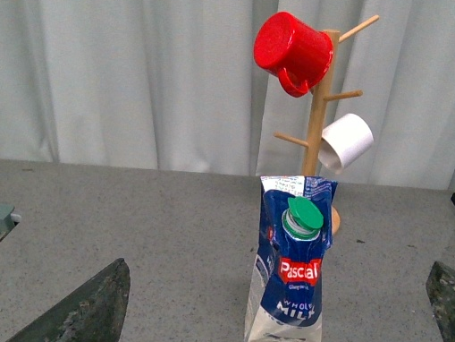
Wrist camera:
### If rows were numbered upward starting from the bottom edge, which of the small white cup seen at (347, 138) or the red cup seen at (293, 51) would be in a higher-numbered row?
the red cup

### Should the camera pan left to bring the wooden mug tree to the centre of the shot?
no

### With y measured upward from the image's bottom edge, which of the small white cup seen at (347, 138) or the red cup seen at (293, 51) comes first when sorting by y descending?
the red cup

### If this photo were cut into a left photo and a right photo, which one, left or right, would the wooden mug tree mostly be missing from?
left

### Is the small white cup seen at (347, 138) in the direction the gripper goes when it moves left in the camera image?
no

